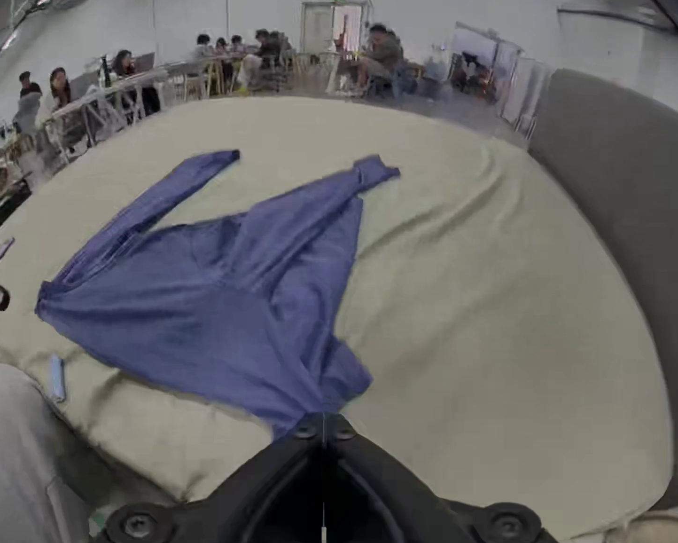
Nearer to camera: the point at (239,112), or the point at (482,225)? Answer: That's the point at (482,225).
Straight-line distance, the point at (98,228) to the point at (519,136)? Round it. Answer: My estimate is 4.40 m.
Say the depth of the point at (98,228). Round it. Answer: The camera is 0.40 m from the point at (98,228).
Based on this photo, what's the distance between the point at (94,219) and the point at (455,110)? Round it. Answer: Close to 4.39 m.
